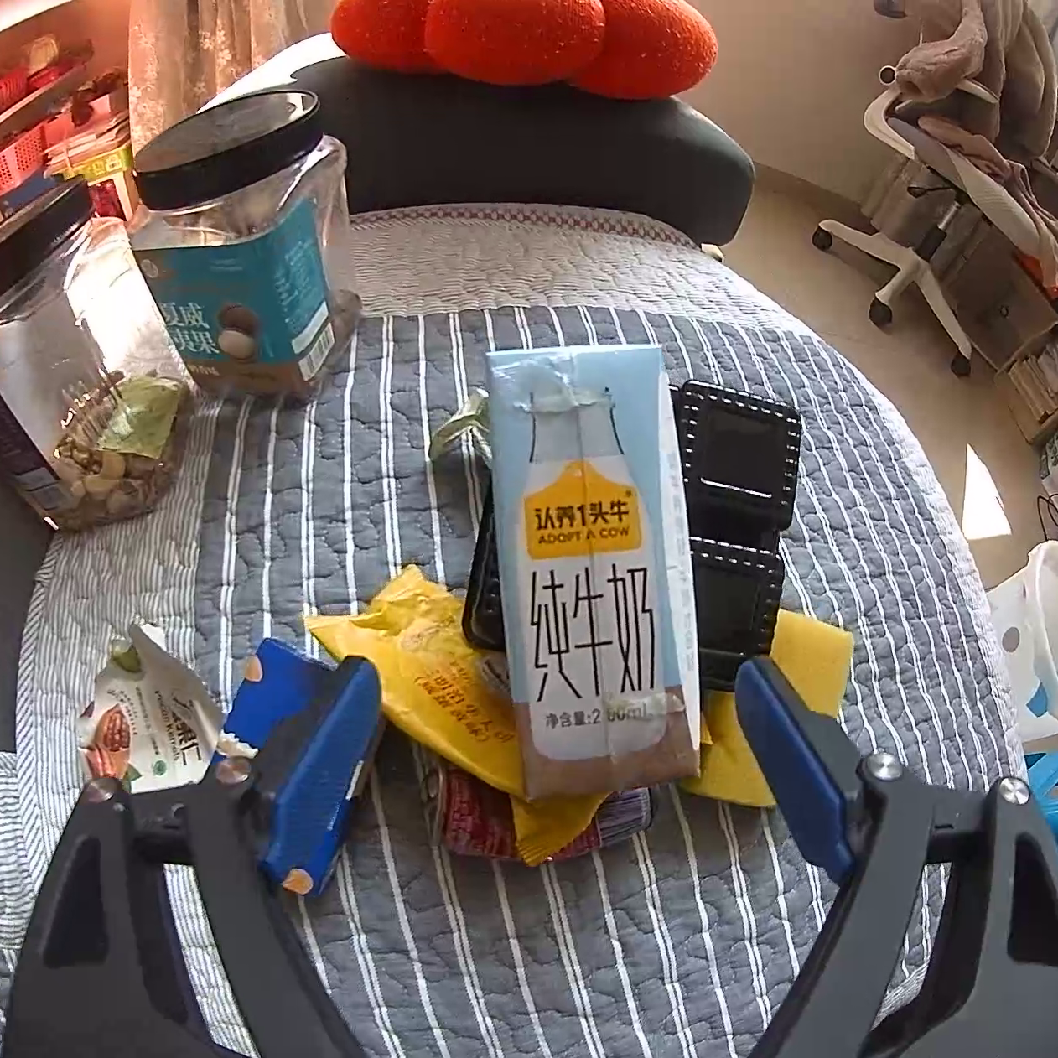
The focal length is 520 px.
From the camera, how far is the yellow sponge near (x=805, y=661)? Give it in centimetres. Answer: The yellow sponge near (x=805, y=661) sits about 19.9 centimetres away.
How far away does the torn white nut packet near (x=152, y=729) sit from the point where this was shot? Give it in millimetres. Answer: About 159 millimetres from the camera.
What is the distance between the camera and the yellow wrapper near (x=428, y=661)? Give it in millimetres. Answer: 179 millimetres.
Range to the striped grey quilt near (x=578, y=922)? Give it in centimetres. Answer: The camera is 17.1 centimetres from the striped grey quilt near (x=578, y=922).
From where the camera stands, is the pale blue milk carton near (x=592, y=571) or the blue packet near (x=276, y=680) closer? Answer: The pale blue milk carton sits closer.
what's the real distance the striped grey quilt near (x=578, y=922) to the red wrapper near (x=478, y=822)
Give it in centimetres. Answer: Around 8.0 centimetres, point to point.
